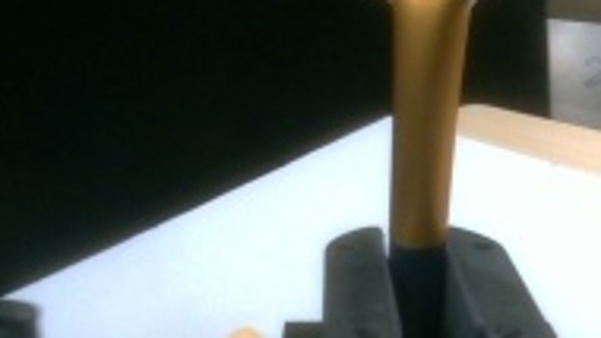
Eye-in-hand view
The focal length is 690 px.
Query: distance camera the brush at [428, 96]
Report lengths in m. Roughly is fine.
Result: 0.08 meters
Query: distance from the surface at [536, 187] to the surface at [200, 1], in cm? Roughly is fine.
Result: 61 centimeters
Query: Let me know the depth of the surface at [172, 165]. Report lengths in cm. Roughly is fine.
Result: 94 centimeters
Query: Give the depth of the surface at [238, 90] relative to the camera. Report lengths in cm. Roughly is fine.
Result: 100 centimeters
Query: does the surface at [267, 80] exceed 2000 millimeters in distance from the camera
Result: no
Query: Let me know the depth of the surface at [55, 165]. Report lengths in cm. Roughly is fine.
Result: 84 centimeters
